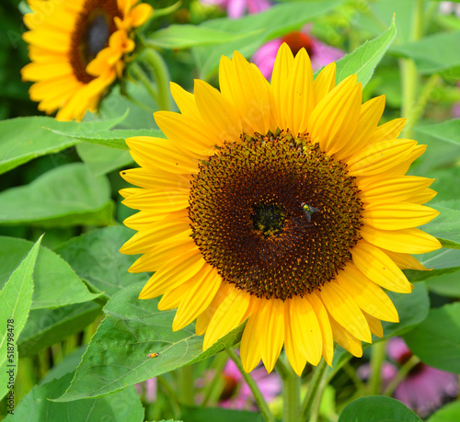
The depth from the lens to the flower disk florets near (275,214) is 37.5 cm.
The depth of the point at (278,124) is 36.1 cm.
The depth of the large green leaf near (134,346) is 35.1 cm.
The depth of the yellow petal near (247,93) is 34.8 cm.
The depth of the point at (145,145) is 35.4 cm.
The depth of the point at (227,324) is 35.6 cm.
